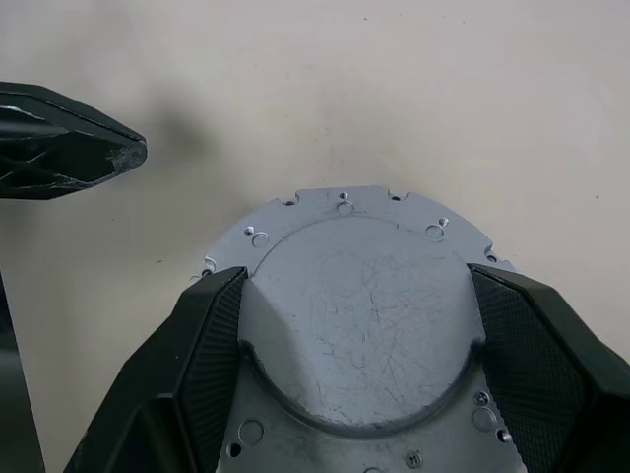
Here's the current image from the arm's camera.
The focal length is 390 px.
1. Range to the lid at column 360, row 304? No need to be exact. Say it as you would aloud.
nine centimetres
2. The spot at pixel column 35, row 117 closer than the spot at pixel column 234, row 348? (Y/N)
N
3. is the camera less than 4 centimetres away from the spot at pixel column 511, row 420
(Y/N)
N
